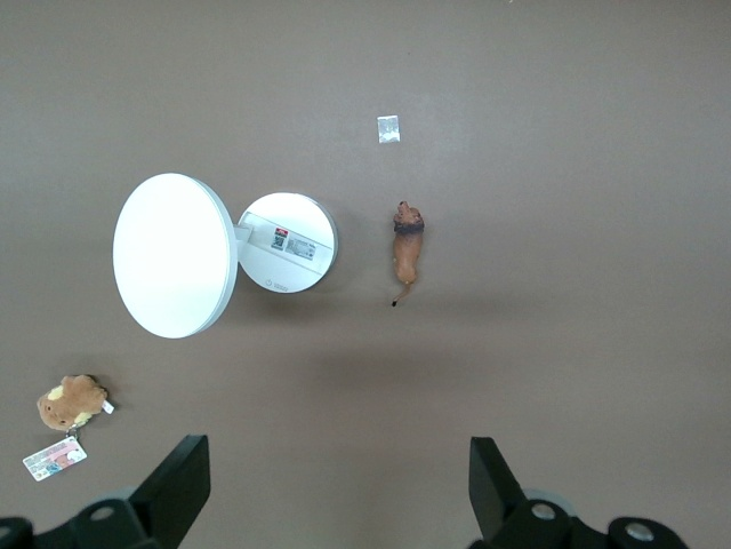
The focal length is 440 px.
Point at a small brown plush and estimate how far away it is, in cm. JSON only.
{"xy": [70, 405], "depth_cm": 57.3}
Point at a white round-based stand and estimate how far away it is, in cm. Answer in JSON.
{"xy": [178, 251], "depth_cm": 31.3}
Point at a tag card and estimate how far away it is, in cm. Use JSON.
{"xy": [59, 456], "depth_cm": 61.3}
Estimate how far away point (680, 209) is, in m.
0.519
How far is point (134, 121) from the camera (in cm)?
53.5
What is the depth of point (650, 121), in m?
0.504
